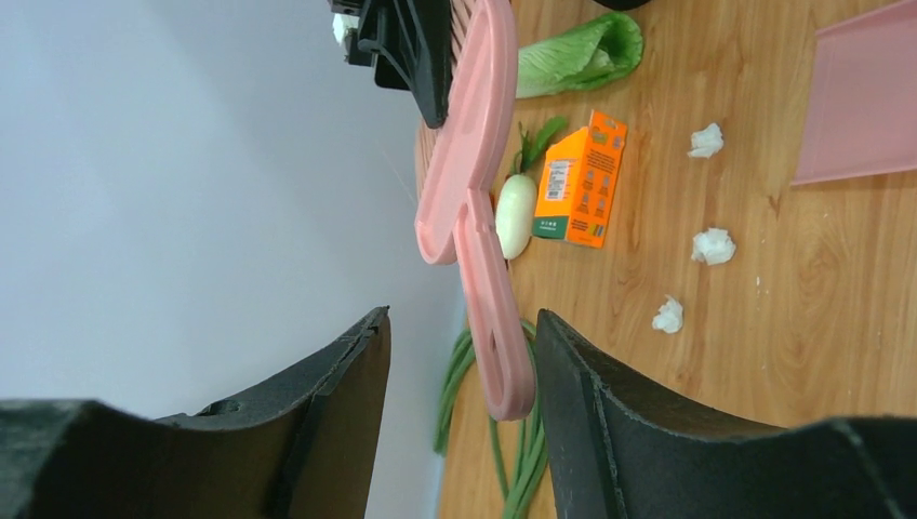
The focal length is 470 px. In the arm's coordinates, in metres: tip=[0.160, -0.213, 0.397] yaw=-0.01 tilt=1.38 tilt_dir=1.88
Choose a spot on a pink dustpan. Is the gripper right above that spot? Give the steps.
Pink dustpan: pixel (861, 118)
Spot straight below the gripper: (472, 320)
Gap right in the picture ≈ 0.022 m
Gap up in the picture ≈ 0.212 m
Picture right, in the arm's axes = (cos(yaw), sin(yaw)) = (cos(-0.01), sin(-0.01)) = (1.000, -0.010)
Picture up, in the arm's axes = (-sin(yaw), cos(yaw)) = (0.010, 1.000)
Move = gap right × picture right + gap up × picture up = 0.022 × (1.000, -0.010) + 0.212 × (0.010, 1.000) = (0.024, 0.212) m
New position = tip + move = (0.160, -0.213) + (0.024, 0.212) = (0.184, -0.001) m
Length of the move = √(0.024² + 0.212²) = 0.213 m
Lined up (within 0.02 m)? 0.213 ≥ 0.02, so no
